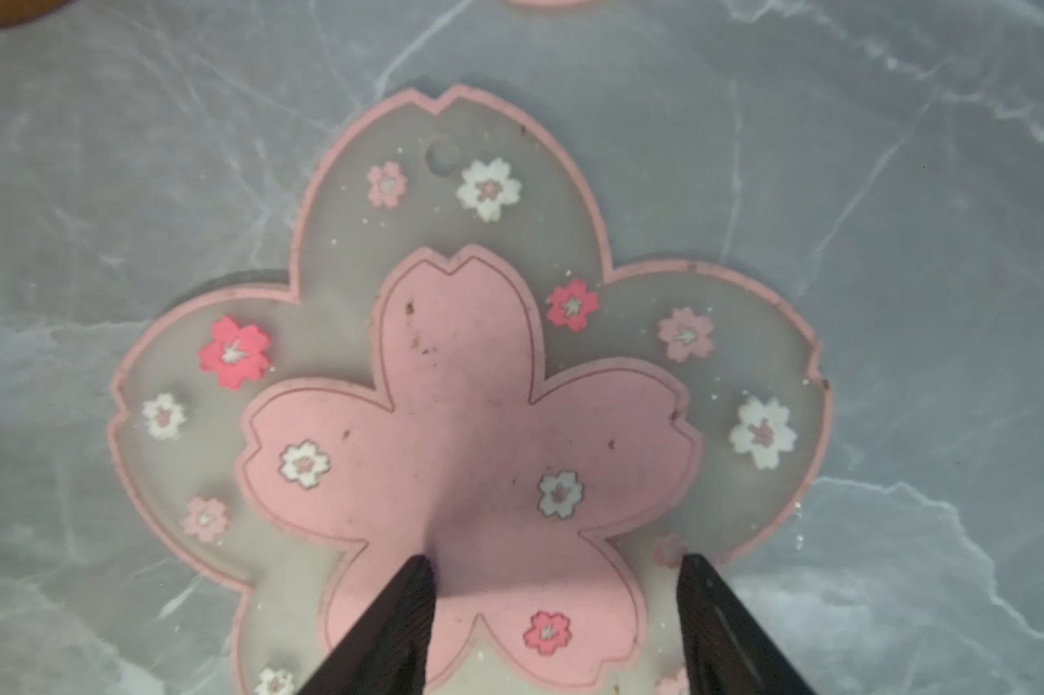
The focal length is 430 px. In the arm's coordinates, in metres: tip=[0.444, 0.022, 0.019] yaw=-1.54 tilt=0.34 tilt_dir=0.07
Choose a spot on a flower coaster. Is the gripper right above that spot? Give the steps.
Flower coaster: pixel (502, 405)
Spot straight below the gripper: (558, 561)
Error right in the picture ≈ -0.013 m
Error up in the picture ≈ 0.035 m
Picture right, in the arm's axes = (cos(yaw), sin(yaw)) = (cos(-1.54), sin(-1.54)) = (0.031, -1.000)
Picture up, in the arm's axes = (-sin(yaw), cos(yaw)) = (1.000, 0.031)
Move = error right · picture right + error up · picture up = -0.013 · (0.031, -1.000) + 0.035 · (1.000, 0.031) = (0.035, 0.014) m
New position = tip + move = (0.444, 0.022) + (0.035, 0.014) = (0.479, 0.036) m
Length of the move = √(0.035² + 0.014²) = 0.038 m
Lined up (within 0.02 m)? 0.038 ≥ 0.02, so no
